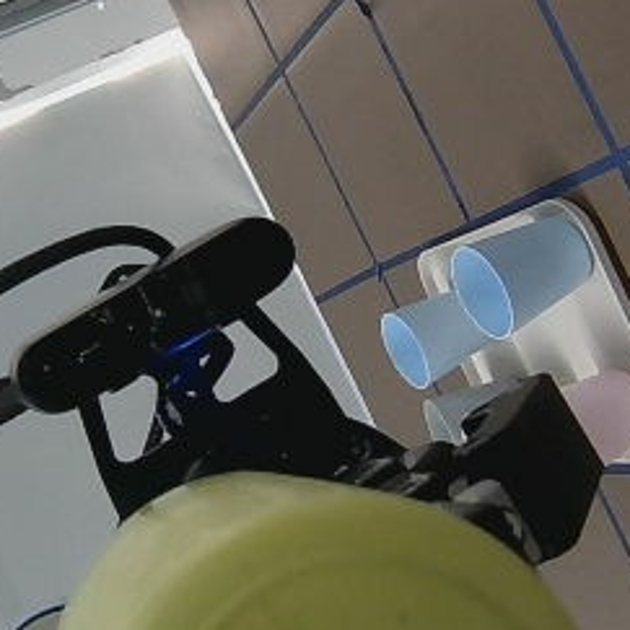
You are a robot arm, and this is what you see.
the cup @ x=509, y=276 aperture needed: 0.064 m.
